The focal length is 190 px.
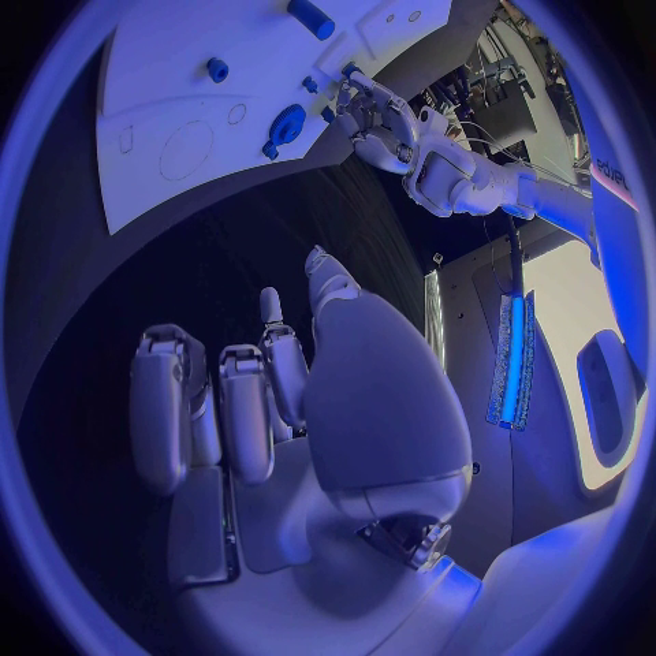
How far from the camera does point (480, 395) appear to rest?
1110mm

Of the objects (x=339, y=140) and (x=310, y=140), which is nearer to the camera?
(x=310, y=140)

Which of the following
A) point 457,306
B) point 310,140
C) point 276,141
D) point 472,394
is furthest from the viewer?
point 457,306

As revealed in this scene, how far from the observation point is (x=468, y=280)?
1.884m

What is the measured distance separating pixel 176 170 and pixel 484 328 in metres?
2.128

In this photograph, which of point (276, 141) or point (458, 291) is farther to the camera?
point (458, 291)

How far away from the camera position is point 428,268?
8.500ft

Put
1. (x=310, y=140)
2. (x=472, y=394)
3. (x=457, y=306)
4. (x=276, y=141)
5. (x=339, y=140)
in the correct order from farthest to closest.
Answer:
(x=457, y=306) > (x=472, y=394) > (x=339, y=140) > (x=310, y=140) > (x=276, y=141)

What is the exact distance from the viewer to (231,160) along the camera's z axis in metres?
0.200

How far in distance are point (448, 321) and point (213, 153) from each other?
2.254 m

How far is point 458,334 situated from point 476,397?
64.0 centimetres

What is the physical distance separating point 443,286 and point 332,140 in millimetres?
2437

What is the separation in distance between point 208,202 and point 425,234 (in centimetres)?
288.2

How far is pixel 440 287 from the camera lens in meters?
2.232

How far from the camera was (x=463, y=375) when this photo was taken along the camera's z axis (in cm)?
132.3

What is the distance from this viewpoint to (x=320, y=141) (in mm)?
366

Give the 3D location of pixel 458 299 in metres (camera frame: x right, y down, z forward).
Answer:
(1.626, -0.266, 1.851)

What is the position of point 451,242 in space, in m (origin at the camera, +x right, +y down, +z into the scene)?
(1.897, -1.004, 2.217)

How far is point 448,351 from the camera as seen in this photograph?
1.588m

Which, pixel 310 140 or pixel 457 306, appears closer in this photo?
pixel 310 140

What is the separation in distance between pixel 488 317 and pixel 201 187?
2182 millimetres

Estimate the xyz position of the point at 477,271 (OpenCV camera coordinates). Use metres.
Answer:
(1.978, -0.577, 1.824)

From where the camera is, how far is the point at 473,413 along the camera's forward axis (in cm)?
108.1
